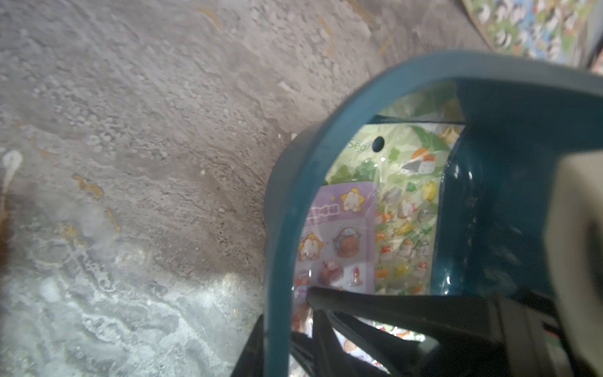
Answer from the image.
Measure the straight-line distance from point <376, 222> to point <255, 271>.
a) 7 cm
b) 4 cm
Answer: a) 7 cm
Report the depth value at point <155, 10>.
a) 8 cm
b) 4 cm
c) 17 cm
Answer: a) 8 cm
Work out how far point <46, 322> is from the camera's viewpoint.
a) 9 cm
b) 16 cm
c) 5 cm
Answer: a) 9 cm
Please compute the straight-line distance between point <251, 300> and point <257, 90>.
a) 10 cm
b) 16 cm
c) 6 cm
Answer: a) 10 cm
